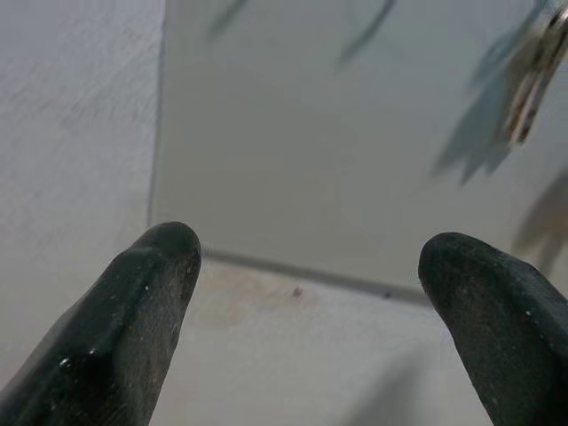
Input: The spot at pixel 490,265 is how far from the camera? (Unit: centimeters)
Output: 7.5
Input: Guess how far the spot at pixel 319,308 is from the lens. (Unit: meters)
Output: 0.227
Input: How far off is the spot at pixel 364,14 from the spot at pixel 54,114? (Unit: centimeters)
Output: 17.3
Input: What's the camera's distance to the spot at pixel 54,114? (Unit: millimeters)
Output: 196
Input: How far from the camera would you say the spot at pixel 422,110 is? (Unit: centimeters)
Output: 18.1
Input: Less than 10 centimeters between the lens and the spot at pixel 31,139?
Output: nope
